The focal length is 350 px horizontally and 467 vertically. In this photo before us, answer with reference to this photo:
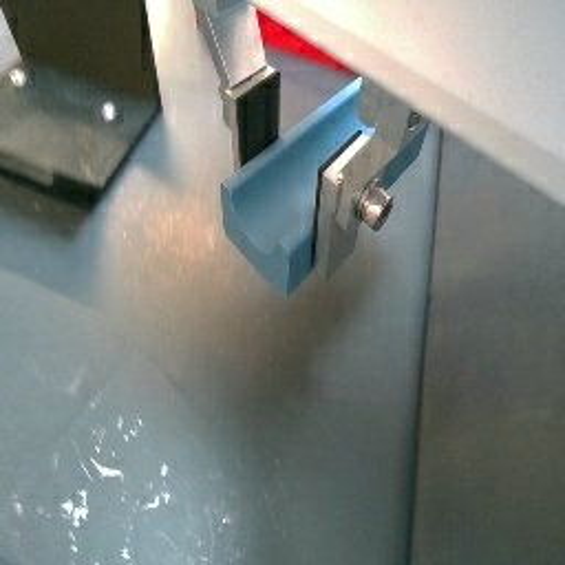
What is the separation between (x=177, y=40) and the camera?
0.308 m

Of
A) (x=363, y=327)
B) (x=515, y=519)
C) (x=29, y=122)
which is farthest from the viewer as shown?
(x=29, y=122)

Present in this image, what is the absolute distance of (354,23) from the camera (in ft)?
0.234

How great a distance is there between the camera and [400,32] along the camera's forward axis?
66 millimetres

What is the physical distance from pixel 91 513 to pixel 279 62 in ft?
0.924

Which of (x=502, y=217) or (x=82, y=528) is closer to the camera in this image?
(x=82, y=528)

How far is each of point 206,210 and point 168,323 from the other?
64 mm

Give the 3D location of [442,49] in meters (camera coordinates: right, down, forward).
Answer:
(0.030, -0.032, 0.062)

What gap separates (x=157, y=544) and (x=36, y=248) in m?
0.144

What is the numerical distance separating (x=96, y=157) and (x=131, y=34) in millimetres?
65

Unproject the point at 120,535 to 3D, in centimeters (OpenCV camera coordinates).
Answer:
(-6.4, 7.8, 14.0)

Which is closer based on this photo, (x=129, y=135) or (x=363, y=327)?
(x=363, y=327)

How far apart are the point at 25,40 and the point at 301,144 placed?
0.778 feet

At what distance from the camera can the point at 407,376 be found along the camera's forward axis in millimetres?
180

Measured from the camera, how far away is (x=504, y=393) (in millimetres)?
141

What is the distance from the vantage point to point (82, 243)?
0.203 meters

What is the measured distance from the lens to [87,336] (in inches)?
6.97

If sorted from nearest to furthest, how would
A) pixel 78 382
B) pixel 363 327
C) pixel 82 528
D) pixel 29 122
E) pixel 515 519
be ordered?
1. pixel 515 519
2. pixel 82 528
3. pixel 78 382
4. pixel 363 327
5. pixel 29 122

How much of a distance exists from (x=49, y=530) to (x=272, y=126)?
15.9 cm

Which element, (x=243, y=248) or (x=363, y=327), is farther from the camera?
(x=363, y=327)

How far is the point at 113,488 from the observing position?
0.147 m

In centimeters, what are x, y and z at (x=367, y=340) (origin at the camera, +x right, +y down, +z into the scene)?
(5.0, 2.4, 18.7)

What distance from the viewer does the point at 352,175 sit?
0.117m
